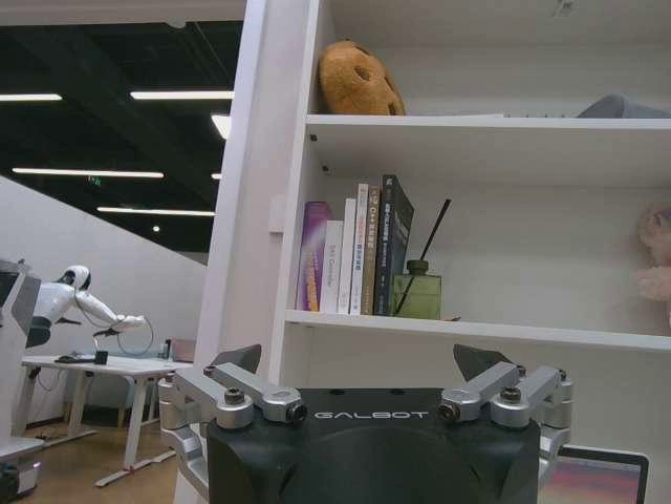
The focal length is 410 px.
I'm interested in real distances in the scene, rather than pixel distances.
Point x=450, y=376 and point x=592, y=459: distance? Tell me briefly.
Roughly 37.8 centimetres.

Point x=598, y=104 and point x=536, y=156: distance? Tell me briefly.
Roughly 13.3 centimetres.

Point x=237, y=118 and point x=636, y=221: distance? Tell me briefly.
Roughly 93.0 centimetres.

